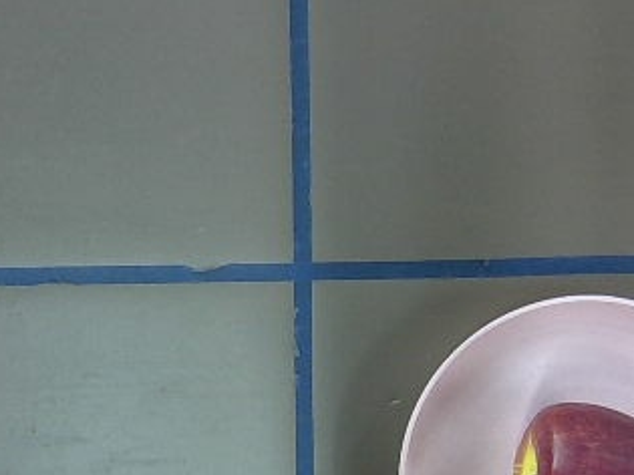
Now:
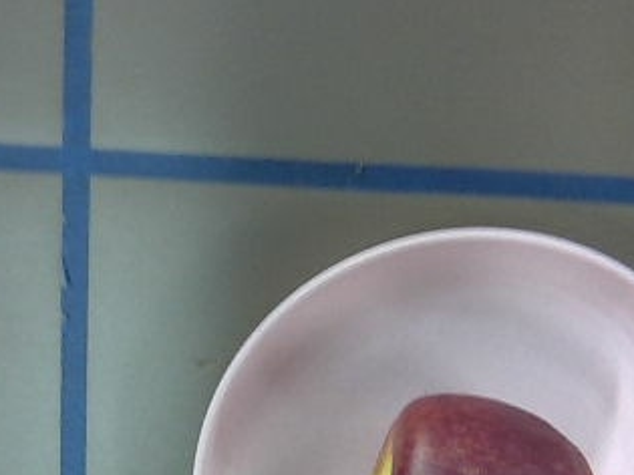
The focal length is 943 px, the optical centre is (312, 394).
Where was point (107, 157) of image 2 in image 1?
[323, 268]
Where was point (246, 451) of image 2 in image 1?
[427, 456]
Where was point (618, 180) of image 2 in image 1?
out of view
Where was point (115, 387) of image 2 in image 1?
[332, 421]
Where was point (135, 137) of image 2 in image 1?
[341, 256]
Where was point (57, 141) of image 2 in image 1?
[290, 260]
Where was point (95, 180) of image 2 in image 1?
[315, 284]
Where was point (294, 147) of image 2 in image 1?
[444, 254]
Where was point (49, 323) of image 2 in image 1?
[287, 381]
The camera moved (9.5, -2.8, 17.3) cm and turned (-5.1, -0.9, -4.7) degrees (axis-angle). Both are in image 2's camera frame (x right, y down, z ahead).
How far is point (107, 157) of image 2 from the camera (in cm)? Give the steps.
Match in image 1: (323, 268)
Lens distortion: small
Without the rotation = (323, 268) rotated by (5.1, 0.9, 4.7) degrees = (352, 183)
Parallax in x = 352 − 107 = 245 px
Pixels from centre = 352 − 312 = 40 px
Depth = (focal length × move right − pixels from centre × move ahead) ÷ parallax = (943 × 9.5 − 40 × 17.3) ÷ 245 = (8958.5 − 692) ÷ 245 = 8266.5 ÷ 245 = 33.7 cm
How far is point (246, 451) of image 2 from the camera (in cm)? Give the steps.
Match in image 1: (427, 456)
Lens distortion: small
Without the rotation = (427, 456) rotated by (5.1, 0.9, 4.7) degrees = (440, 382)
Parallax in x = 440 − 246 = 194 px
Pixels from centre = 440 − 312 = 128 px
Depth = (focal length × move right − pixels from centre × move ahead) ÷ parallax = (943 × 9.5 − 128 × 17.3) ÷ 194 = (8958.5 − 2214.4) ÷ 194 = 6744.1 ÷ 194 = 34.8 cm
